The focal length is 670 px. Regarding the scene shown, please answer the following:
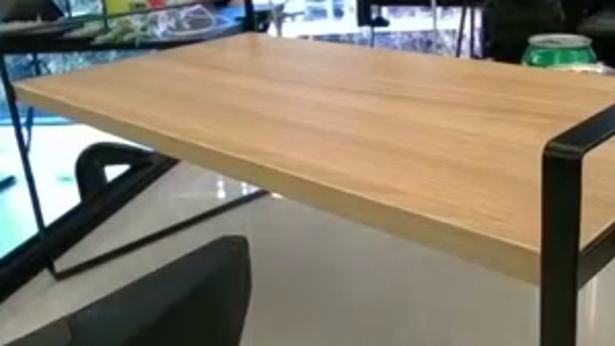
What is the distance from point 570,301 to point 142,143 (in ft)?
0.77

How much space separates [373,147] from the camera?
28.8 cm

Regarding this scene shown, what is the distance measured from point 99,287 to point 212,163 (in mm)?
239

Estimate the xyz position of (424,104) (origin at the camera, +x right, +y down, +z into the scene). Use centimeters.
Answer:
(6.2, -3.6, 34.6)

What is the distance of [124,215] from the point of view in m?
0.62

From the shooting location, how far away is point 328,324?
42.8 centimetres

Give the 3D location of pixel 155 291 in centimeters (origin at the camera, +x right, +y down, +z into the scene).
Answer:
(-1.9, 1.5, 8.8)

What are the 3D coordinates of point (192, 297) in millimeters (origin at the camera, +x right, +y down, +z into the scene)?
(-15, 16, 90)

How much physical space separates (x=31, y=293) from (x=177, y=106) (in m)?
0.21

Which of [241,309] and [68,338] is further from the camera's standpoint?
[241,309]

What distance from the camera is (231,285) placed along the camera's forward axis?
0.334 ft

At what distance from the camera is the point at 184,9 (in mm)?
2158

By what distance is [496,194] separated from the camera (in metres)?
0.22

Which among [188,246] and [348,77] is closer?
[348,77]

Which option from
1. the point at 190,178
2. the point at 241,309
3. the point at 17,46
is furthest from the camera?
the point at 17,46

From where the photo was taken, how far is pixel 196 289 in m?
0.09

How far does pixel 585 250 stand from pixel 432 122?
0.14 metres

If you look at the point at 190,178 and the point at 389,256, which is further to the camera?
the point at 190,178

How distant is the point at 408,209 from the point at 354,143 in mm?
85

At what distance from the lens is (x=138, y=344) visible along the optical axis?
7.8 centimetres

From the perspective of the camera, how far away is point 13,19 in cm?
236.2

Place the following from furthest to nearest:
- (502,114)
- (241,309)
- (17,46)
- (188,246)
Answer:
(17,46)
(188,246)
(502,114)
(241,309)

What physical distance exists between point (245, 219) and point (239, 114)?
242 mm
